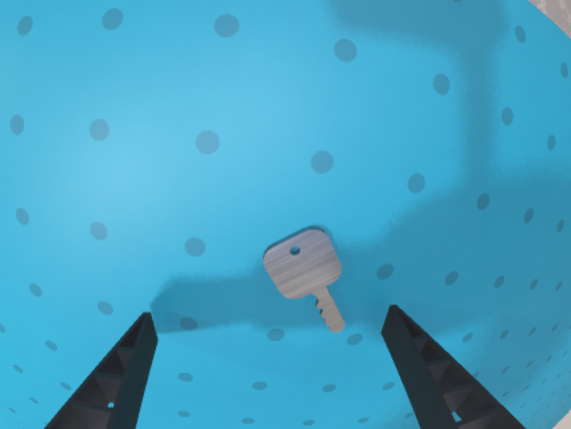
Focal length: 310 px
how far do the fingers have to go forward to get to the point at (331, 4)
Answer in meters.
0.010m

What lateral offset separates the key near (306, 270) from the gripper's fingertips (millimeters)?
right: 12mm

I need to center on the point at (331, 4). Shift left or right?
right

